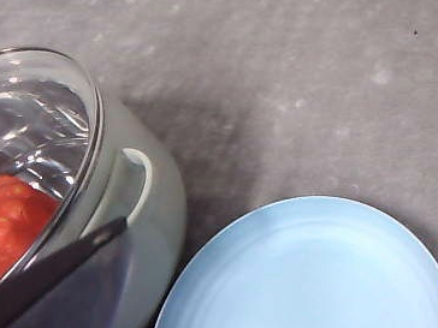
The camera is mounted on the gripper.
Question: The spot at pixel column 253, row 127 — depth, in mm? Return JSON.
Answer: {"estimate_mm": 477}

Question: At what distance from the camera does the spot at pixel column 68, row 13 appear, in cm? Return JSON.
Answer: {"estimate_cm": 71.7}

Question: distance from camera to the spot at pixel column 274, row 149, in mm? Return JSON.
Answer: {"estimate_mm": 454}

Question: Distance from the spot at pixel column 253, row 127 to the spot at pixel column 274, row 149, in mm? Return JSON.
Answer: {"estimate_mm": 35}

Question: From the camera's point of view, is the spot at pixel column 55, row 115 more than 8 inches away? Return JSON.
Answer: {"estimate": true}

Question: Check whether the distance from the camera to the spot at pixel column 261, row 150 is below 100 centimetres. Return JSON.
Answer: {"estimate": true}

